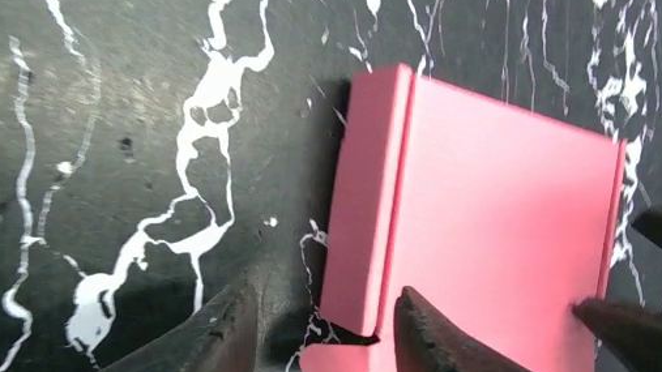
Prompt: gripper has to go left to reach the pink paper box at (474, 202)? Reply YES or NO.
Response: NO

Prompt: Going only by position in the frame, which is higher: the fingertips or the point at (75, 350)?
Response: the fingertips

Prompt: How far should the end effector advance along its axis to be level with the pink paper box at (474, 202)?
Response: about 44 millimeters

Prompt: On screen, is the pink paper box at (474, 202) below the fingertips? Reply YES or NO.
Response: NO

